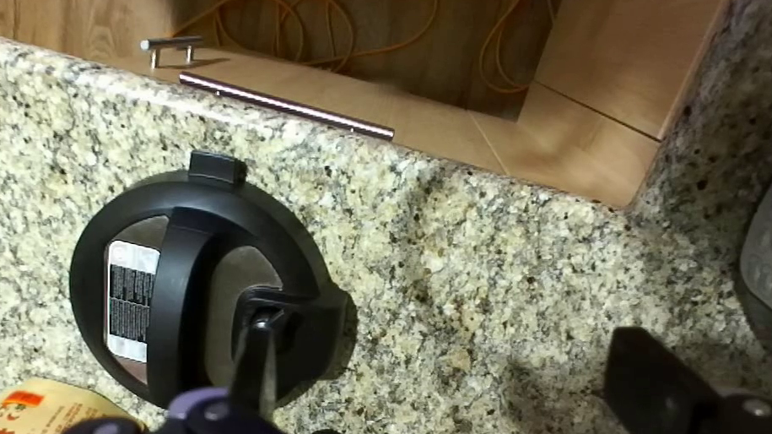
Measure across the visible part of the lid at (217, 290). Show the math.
Actual size ≈ 22.2 cm
Endpoints: (100, 365), (308, 233)
Apparent size = sqrt((308 - 100)^2 + (365 - 233)^2) = 246 px
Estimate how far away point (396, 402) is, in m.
0.58
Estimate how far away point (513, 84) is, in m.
1.22
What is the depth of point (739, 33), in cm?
42.7
